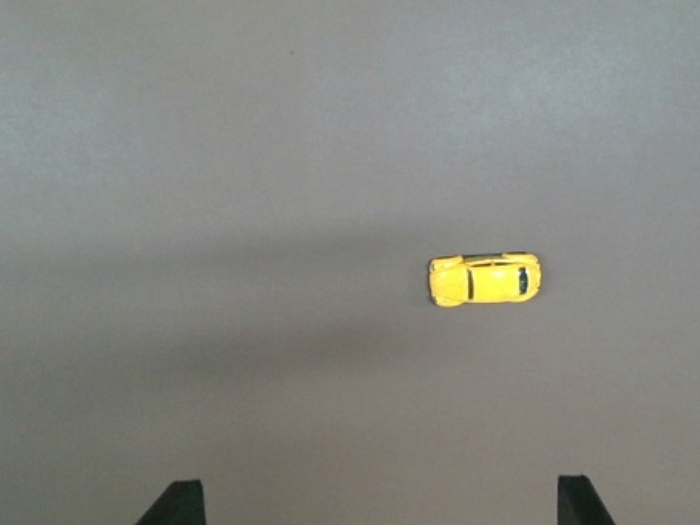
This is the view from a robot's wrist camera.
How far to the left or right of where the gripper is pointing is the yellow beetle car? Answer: 7.7cm right
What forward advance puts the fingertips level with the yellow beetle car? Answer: 39.9cm
